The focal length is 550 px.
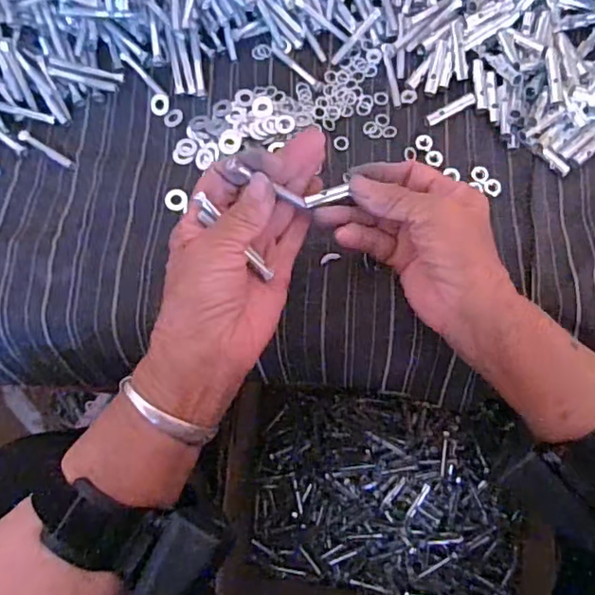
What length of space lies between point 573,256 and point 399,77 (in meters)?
0.204

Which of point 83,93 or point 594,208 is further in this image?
point 83,93

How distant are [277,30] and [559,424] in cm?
38.2

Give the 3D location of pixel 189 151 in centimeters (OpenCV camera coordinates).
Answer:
(-8.5, -11.8, 46.1)

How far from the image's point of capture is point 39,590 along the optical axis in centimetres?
29.0

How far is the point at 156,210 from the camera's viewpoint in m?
0.442

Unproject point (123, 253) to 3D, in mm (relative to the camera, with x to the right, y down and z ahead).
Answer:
(-128, -33, 432)

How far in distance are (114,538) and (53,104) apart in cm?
35.1

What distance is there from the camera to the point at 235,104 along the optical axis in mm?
465

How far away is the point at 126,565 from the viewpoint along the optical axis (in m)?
0.300

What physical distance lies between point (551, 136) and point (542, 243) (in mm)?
92

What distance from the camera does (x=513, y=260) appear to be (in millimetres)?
404

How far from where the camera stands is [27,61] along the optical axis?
1.574ft

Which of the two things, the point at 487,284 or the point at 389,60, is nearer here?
the point at 487,284

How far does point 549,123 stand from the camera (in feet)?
1.398

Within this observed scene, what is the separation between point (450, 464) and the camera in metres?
0.682

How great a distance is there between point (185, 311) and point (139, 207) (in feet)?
0.525

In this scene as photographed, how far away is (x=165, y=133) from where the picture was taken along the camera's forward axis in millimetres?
467

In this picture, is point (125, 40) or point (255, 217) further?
point (125, 40)

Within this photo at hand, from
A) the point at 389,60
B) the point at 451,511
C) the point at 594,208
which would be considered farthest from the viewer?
the point at 451,511

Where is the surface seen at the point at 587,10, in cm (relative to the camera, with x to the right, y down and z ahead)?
(24.7, -24.3, 44.6)

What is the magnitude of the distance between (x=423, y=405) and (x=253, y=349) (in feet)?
1.474

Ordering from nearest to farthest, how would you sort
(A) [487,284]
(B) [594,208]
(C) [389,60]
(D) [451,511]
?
1. (A) [487,284]
2. (B) [594,208]
3. (C) [389,60]
4. (D) [451,511]
